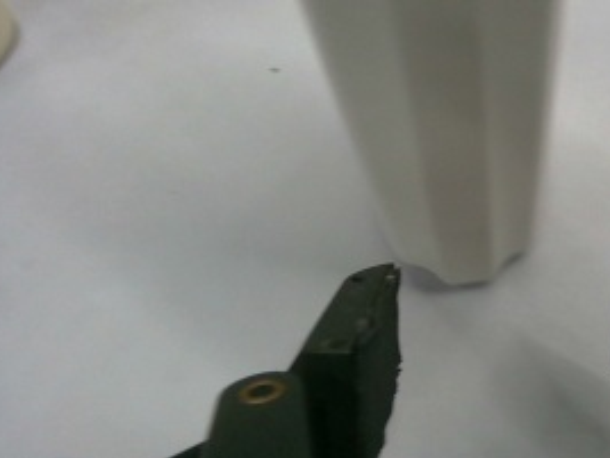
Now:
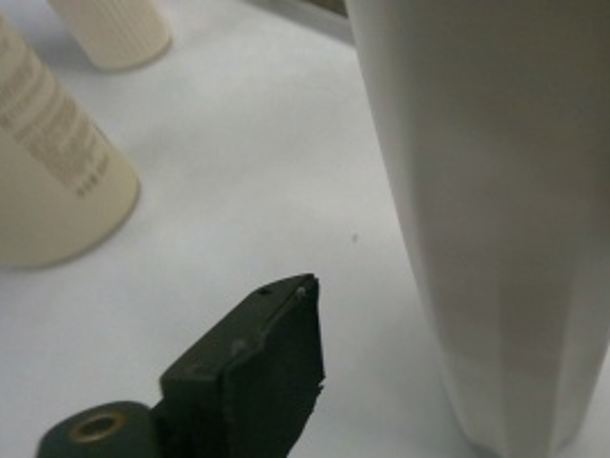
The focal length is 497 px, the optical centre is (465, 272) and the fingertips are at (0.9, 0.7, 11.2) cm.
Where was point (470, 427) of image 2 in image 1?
[404, 253]
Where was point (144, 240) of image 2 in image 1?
[25, 84]
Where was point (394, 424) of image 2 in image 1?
[318, 255]
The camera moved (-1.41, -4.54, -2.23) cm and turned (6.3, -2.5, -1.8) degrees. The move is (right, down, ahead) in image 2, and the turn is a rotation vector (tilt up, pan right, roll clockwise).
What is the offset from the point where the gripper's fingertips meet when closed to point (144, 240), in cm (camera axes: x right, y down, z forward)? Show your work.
Match in image 1: (25, 84)
Lens distortion: small
Without the rotation = (25, 84) rotated by (-6.3, 2.5, 1.8) degrees = (81, 137)
Parallax in y = 137 − 240 = -103 px
Pixels from centre = 137 − 272 = -135 px
Depth = (focal length × move down − pixels from centre × move ahead) ÷ parallax = (497 × (-4.54) − (-135) × (-2.23)) ÷ (-103) = (-2256.38 − 301.05) ÷ (-103) = -2557.43 ÷ (-103) = 24.8 cm
Right of the camera ≈ -16.2 cm
Down from the camera ≈ -1.6 cm
Offset = (right, down, depth) − fingertips = (-16.2, -1.6, 24.8) − (0.9, 0.7, 11.2) = (-17.1, -2.3, 13.6) cm
If I closed now, would that point be between the fingertips? no
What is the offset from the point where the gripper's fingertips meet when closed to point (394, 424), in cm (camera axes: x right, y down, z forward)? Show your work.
Match in image 1: (318, 255)
Lens distortion: small
Without the rotation = (318, 255) rotated by (-6.3, 2.5, 1.8) degrees = (341, 305)
Parallax in y = 305 − 424 = -119 px
Pixels from centre = 305 − 272 = 33 px
Depth = (focal length × move down − pixels from centre × move ahead) ÷ parallax = (497 × (-4.54) − 33 × (-2.23)) ÷ (-119) = (-2256.38 − (-73.59)) ÷ (-119) = -2182.79 ÷ (-119) = 18.3 cm
Right of the camera = (x − centre x) × depth ÷ focal length = (394 − 465) × 18.3 ÷ 497 = -2.6 cm
Down from the camera = (y − centre y) × depth ÷ focal length = (424 − 272) × 18.3 ÷ 497 = 5.6 cm
Offset = (right, down, depth) − fingertips = (-2.6, 5.6, 18.3) − (0.9, 0.7, 11.2) = (-3.5, 4.9, 7.1) cm
If I closed now, would that point be between the fingertips? no
